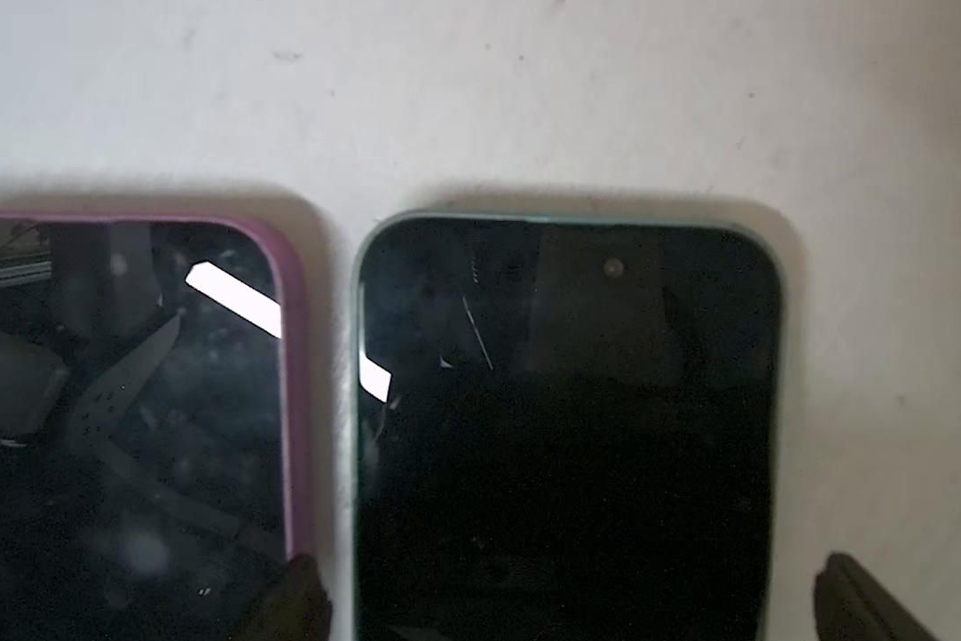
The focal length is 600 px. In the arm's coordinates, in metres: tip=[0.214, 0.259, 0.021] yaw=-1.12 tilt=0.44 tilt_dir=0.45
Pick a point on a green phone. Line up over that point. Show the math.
Green phone: pixel (567, 468)
Spot straight below the gripper: (566, 562)
Gap right in the picture ≈ 0.000 m
Gap up in the picture ≈ 0.016 m
Picture right, in the arm's axes = (cos(yaw), sin(yaw)) = (cos(-1.12), sin(-1.12)) = (0.436, -0.900)
Picture up, in the arm's axes = (-sin(yaw), cos(yaw)) = (0.900, 0.436)
Move = gap right * picture right + gap up * picture up = 0.000 * (0.436, -0.900) + 0.016 * (0.900, 0.436) = (0.014, 0.007) m
Target = tip + move = (0.214, 0.259) + (0.014, 0.007) = (0.228, 0.266) m
Distance to move = sqrt(0.014^2 + 0.007^2) = 0.016 m
Lined up before the move (within 0.02 m)? 0.016 < 0.02, so yes
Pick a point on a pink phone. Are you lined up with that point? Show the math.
Pink phone: pixel (87, 468)
Spot straight below the gripper: (566, 562)
Gap right in the picture ≈ -0.084 m
Gap up in the picture ≈ 0.015 m
Picture right, in the arm's axes = (cos(yaw), sin(yaw)) = (cos(-1.12), sin(-1.12)) = (0.436, -0.900)
Picture up, in the arm's axes = (-sin(yaw), cos(yaw)) = (0.900, 0.436)
Move = gap right * picture right + gap up * picture up = -0.084 * (0.436, -0.900) + 0.015 * (0.900, 0.436) = (-0.023, 0.082) m
Target = tip + move = (0.214, 0.259) + (-0.023, 0.082) = (0.191, 0.341) m
Distance to move = sqrt((-0.023)^2 + 0.082^2) = 0.085 m
Lined up (within 0.02 m)? 0.085 >= 0.02, so no
